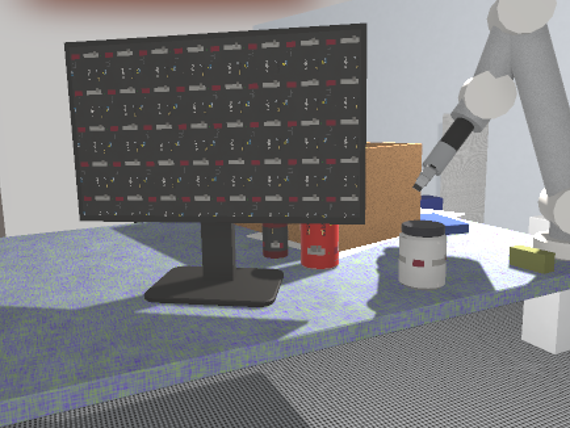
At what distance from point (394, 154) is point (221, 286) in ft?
1.79

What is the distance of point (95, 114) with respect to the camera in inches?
31.50

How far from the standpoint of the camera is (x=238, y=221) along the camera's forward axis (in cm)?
80.9

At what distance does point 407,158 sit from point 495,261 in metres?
0.32

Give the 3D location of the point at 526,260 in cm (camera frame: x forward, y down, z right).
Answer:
(92.6, 8.6, 44.5)

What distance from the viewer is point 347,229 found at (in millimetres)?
1058

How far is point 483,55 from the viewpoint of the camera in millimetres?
1002

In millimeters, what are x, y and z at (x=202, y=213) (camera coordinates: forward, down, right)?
(813, -1, -142)

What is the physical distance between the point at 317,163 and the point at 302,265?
250mm

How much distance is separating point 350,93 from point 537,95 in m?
0.43

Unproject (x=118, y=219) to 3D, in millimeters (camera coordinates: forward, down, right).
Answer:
(834, 11, -297)

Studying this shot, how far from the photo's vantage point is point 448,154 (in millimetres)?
1031

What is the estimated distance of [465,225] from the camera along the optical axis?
1.20 metres

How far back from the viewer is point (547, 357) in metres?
2.51

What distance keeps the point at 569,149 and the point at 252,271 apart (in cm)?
64.9

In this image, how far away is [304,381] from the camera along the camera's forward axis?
2271mm

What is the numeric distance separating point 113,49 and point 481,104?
0.73 metres

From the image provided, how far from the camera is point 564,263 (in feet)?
3.16
